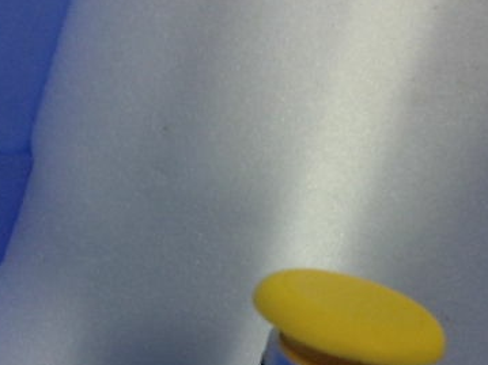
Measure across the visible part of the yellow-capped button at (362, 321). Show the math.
Actual size: about 4.5 cm
Edge pixels: (253, 297), (444, 339)
Size in the image = sqrt((444 - 253)^2 + (339 - 297)^2) = 196 px
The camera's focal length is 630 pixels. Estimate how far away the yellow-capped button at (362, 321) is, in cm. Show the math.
Distance from the camera = focal length * actual size / size in the image = 630 * 4.5 / 196 = 14.5 cm
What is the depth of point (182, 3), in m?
0.174
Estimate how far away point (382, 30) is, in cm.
17.6
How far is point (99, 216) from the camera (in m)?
0.178
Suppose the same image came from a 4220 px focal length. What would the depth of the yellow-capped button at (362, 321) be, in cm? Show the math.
Distance from the camera = focal length * actual size / size in the image = 4220 * 4.5 / 196 = 96.9 cm
